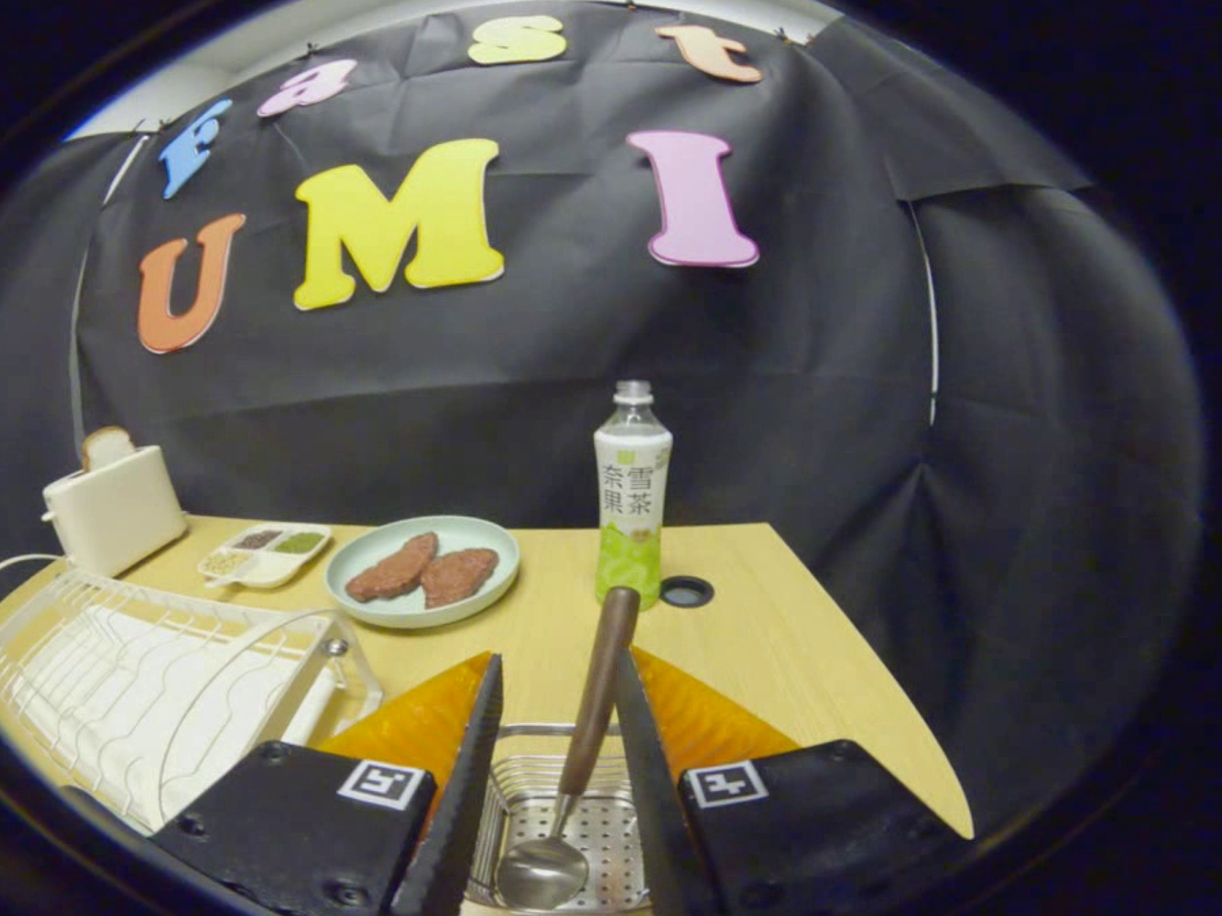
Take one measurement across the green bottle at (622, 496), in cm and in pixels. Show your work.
Actual size ≈ 4.9 cm
Opposite edges: (598, 496), (665, 496)
Size in pixels = 665 − 598 = 67 px
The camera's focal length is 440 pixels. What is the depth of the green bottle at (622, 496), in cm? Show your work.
Depth = focal length × actual size / size in pixels = 440 × 4.9 / 67 = 32.2 cm
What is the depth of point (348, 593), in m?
0.363
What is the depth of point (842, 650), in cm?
28.4
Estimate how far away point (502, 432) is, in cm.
58.1
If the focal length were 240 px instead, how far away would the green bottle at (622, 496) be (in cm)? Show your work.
Depth = focal length × actual size / size in pixels = 240 × 4.9 / 67 = 17.6 cm
